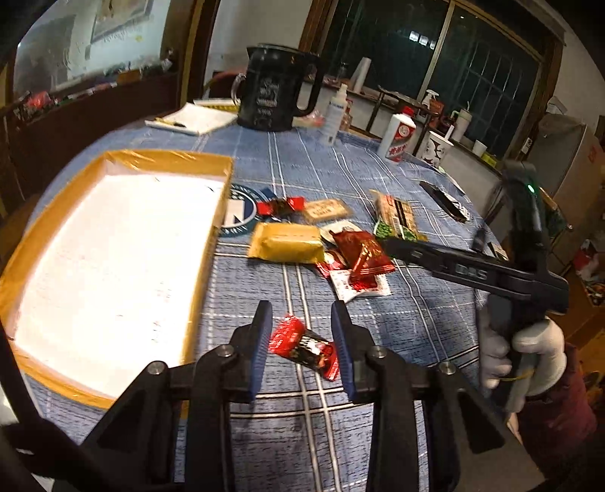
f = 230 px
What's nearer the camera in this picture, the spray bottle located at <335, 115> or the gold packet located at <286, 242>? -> gold packet
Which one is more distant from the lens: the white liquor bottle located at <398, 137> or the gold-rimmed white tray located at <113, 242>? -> white liquor bottle
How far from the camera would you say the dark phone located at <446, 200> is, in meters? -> 0.528
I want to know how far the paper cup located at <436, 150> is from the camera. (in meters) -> 0.599
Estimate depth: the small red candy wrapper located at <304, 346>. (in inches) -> 6.9
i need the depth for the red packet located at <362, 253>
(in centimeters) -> 22.6
